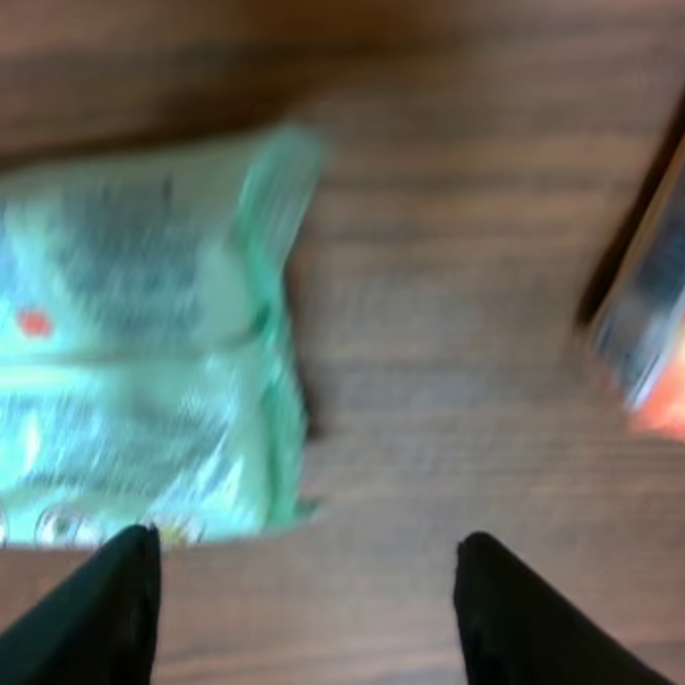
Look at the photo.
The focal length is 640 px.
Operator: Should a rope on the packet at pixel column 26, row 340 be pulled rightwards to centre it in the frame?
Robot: Yes
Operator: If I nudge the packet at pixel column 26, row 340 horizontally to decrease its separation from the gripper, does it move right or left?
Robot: Right
